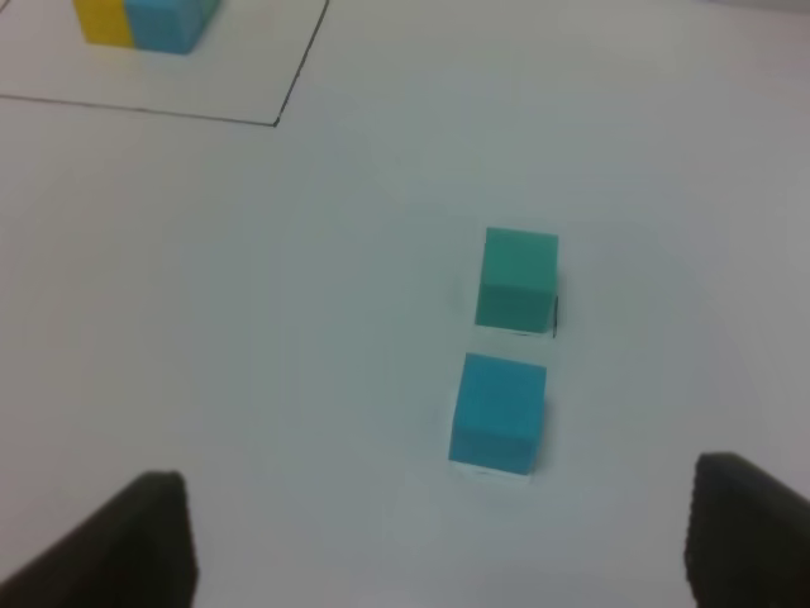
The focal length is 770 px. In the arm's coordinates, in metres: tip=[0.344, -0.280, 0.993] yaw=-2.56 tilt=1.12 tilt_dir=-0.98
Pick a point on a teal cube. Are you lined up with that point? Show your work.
Teal cube: pixel (518, 281)
Going straight down, the gripper lands: below the picture
Offset right in the picture ~ 0.063 m
Offset up in the picture ~ 0.221 m
Picture right, in the arm's axes = (cos(yaw), sin(yaw)) = (cos(-2.56), sin(-2.56)) = (-0.836, -0.549)
Picture up, in the arm's axes = (-sin(yaw), cos(yaw)) = (0.549, -0.836)
Move = offset right * picture right + offset up * picture up = 0.063 * (-0.836, -0.549) + 0.221 * (0.549, -0.836) = (0.069, -0.219) m
New position = tip + move = (0.344, -0.280) + (0.069, -0.219) = (0.413, -0.499) m
Length of the move = sqrt(0.069**2 + (-0.219)**2) = 0.230 m
Lined up (within 0.02 m)? 0.230 >= 0.02, so no
